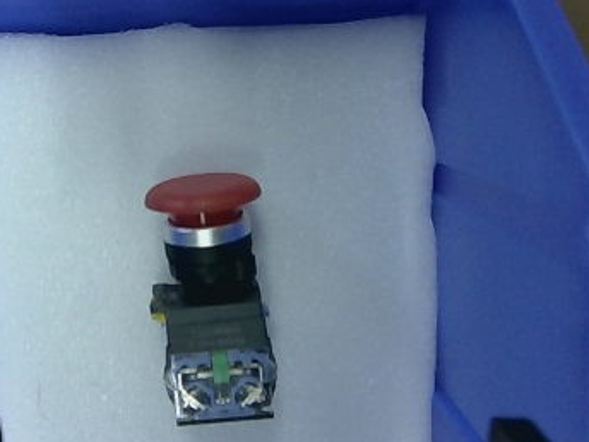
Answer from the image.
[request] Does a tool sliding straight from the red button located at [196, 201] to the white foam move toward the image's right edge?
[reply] no
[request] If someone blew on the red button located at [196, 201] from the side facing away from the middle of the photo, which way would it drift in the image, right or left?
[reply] right
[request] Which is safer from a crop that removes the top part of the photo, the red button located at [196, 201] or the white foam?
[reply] the red button
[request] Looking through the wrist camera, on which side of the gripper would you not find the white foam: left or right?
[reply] right
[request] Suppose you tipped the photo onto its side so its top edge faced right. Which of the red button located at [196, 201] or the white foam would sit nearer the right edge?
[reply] the white foam
